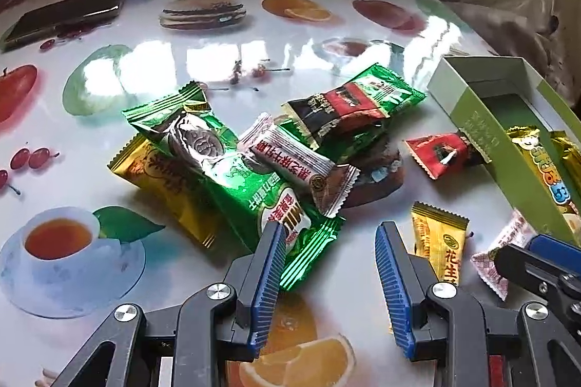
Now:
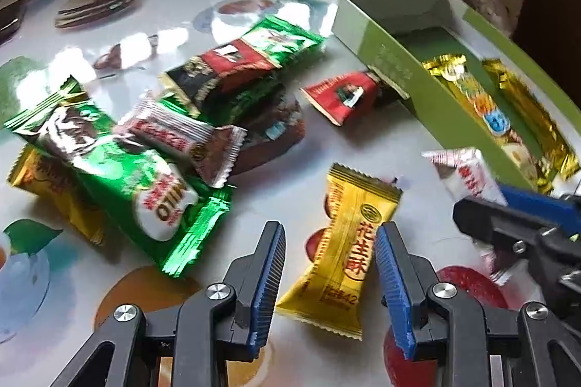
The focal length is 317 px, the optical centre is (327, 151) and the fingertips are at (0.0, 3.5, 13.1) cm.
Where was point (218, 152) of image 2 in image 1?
[335, 186]
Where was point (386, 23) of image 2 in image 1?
[476, 89]
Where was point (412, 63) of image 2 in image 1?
[500, 132]
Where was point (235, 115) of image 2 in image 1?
[349, 155]
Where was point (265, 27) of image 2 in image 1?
[374, 75]
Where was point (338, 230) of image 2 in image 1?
[433, 259]
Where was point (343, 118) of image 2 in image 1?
[438, 174]
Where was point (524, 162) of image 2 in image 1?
[577, 230]
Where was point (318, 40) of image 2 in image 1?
[418, 96]
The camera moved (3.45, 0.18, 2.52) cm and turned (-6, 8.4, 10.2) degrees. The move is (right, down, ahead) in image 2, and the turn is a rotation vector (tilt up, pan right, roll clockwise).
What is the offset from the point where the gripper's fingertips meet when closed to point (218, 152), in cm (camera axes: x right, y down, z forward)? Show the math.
Match in image 1: (335, 186)
Lens distortion: small
Corrected for the turn = (335, 186) rotated by (6, -8.4, -10.2) degrees = (292, 155)
Disparity in x = 292 - 218 = 74 px
Pixels from centre = 292 - 327 = -35 px
Depth = (focal length * move right - pixels from centre * move ahead) / disparity = (317 * 3.45 - (-35) * 2.52) / 74 = (1093.65 - (-88.2)) / 74 = 1181.85 / 74 = 16.0 cm
Right of the camera ≈ -5.7 cm
Down from the camera ≈ 0.0 cm
Offset = (right, down, depth) - fingertips = (-5.7, 0.0, 16.0) - (0.0, 3.5, 13.1) = (-5.7, -3.5, 2.9) cm
Would closing now pinch that exact spot? no
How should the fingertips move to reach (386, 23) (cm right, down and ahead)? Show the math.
Match in image 1: (476, 89)
Lens distortion: too large to triangulate
Estimated depth ≈ 27.7 cm
Right of the camera ≈ 5.6 cm
Down from the camera ≈ -12.1 cm
Offset = (right, down, depth) - fingertips = (5.6, -12.1, 27.7) - (0.0, 3.5, 13.1) = (5.6, -15.6, 14.6) cm
Would closing now pinch that exact spot? no
